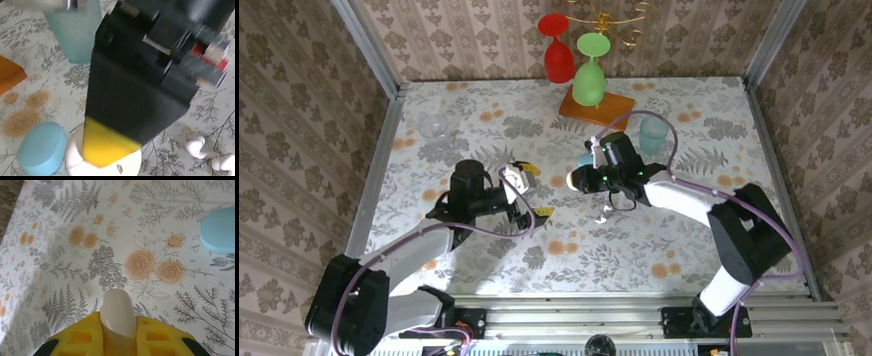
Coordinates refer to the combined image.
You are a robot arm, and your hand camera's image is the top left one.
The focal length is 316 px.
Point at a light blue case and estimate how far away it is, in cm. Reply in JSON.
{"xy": [43, 149], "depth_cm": 30.3}
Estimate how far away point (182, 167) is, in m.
0.300
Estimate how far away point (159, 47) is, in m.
0.147
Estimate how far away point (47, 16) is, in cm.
38.8
